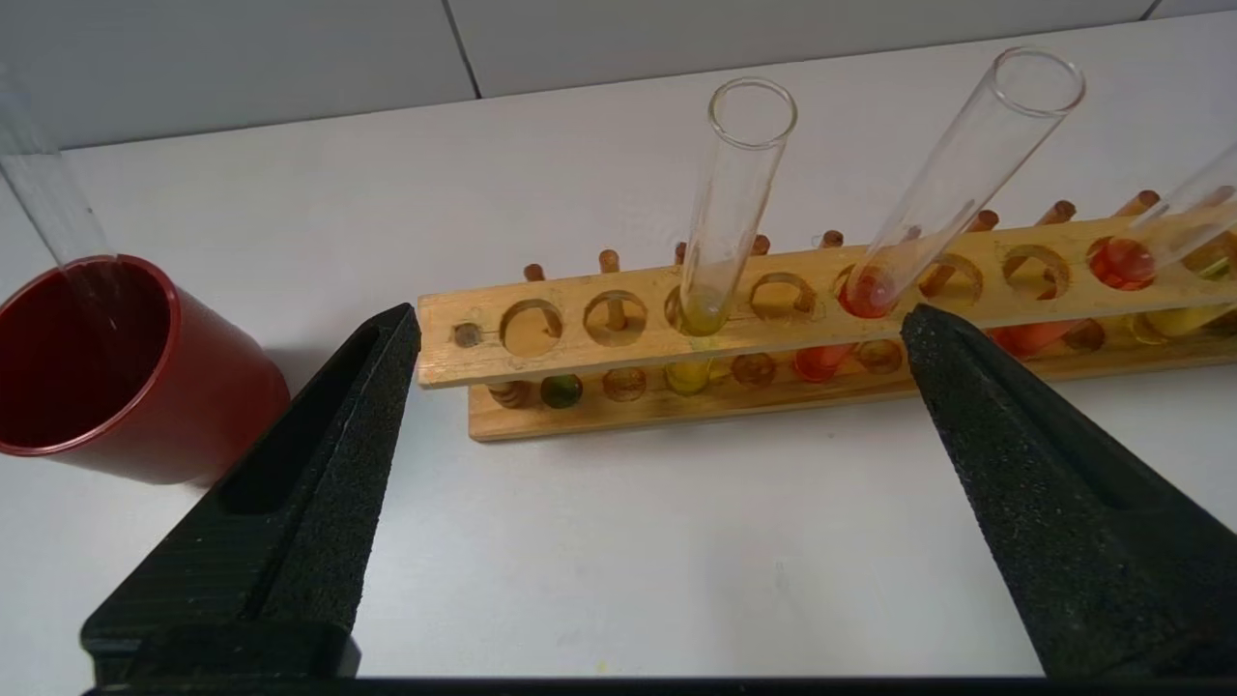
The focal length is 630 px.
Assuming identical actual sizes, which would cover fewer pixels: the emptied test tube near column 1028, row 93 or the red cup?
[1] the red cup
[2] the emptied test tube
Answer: 1
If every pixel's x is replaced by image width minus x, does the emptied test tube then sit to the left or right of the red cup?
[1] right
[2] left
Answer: 2
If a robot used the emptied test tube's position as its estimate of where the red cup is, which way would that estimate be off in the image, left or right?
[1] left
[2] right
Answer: 2
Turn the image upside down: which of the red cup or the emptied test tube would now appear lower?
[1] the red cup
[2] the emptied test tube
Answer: 2
